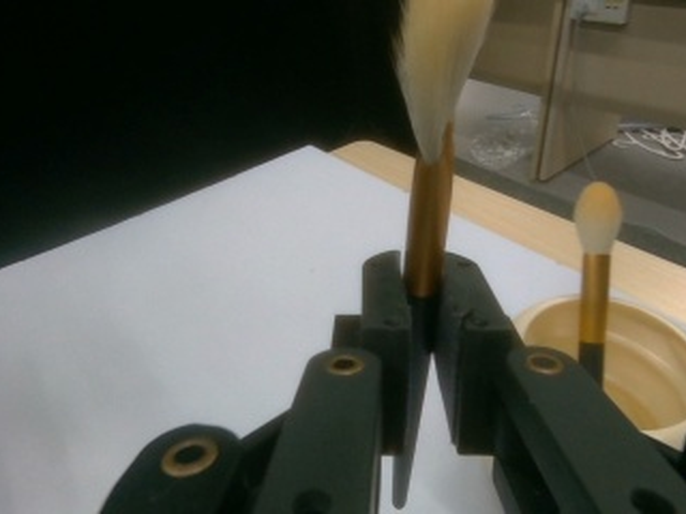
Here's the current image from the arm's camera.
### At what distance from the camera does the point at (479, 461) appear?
27.8 cm

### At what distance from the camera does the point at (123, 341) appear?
39.7 cm

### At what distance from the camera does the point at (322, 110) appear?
120.1 cm

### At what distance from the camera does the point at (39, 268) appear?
48.9 cm

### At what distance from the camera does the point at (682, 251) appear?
138.2 cm

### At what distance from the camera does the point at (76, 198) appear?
90.6 cm

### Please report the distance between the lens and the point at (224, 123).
103.3 cm

